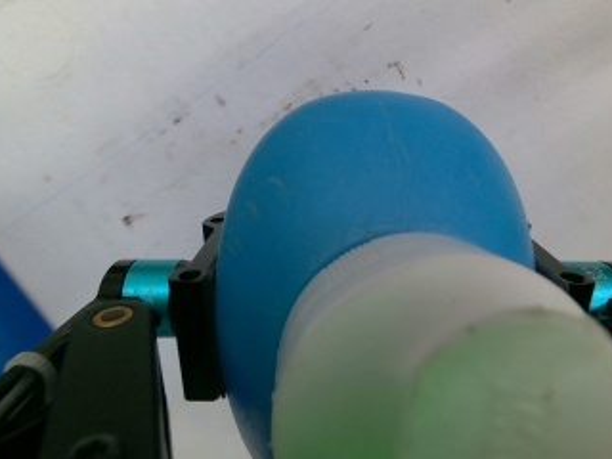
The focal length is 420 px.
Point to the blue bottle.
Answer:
[370, 209]

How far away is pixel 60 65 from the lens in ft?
0.900

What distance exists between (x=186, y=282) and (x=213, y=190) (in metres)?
0.203

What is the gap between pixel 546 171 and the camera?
300mm

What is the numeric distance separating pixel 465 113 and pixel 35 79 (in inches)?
11.41

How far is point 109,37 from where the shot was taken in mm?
273

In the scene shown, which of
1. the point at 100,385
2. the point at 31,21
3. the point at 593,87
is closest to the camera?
the point at 100,385

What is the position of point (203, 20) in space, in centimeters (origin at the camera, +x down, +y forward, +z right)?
(-13.8, 27.5, -6.7)

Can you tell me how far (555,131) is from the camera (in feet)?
0.974

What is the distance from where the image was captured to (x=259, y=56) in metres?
0.280

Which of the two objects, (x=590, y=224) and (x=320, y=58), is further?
(x=590, y=224)

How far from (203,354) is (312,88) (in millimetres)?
228

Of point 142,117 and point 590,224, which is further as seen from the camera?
point 590,224

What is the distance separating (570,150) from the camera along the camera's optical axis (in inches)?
11.78

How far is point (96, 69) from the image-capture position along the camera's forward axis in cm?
27.6

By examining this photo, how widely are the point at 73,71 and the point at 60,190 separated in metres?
0.078

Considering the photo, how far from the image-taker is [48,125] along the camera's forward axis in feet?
0.914

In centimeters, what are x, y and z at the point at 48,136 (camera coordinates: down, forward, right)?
(-6.1, 27.9, -16.9)
